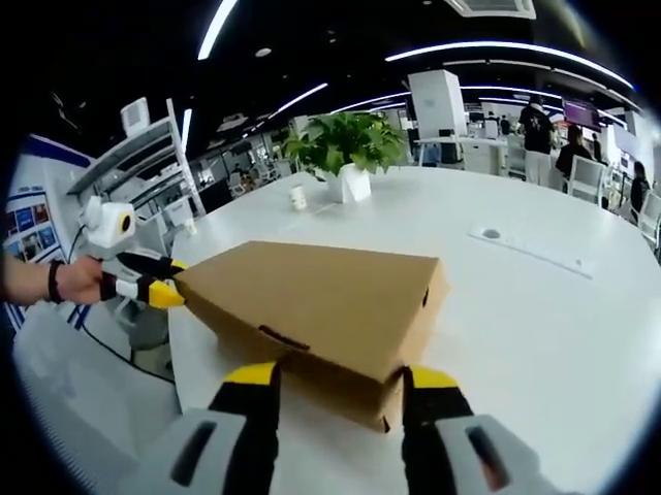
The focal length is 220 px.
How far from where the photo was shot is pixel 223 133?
4776mm

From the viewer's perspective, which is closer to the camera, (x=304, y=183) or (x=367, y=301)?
(x=367, y=301)

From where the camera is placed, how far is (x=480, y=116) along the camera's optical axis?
4029mm

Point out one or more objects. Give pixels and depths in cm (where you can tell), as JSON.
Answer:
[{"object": "small paper cup", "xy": [298, 196], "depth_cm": 72.5}, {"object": "round white table", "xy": [537, 330]}, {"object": "potted plant", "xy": [347, 144], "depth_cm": 54.5}, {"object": "closed brown cardboard shoe box", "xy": [310, 299], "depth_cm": 14.1}, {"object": "round cable port", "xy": [492, 234]}]

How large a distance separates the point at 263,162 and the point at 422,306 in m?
6.128

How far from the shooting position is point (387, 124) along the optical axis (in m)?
0.545

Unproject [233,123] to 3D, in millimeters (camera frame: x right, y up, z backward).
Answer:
(-2900, 3912, -4504)

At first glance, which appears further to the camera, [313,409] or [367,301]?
[313,409]

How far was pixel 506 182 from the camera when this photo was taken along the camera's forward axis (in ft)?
2.046

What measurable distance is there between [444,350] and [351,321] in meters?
0.158

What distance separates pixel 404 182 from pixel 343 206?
304 millimetres

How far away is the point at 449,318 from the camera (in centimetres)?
24.3

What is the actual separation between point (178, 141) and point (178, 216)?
76.8cm

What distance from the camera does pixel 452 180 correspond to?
701mm

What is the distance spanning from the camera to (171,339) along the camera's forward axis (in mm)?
314

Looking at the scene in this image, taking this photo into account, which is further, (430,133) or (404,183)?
(430,133)

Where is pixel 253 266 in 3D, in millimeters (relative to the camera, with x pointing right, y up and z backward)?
(-87, -1, -208)

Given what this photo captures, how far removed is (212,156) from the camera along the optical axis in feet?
16.088
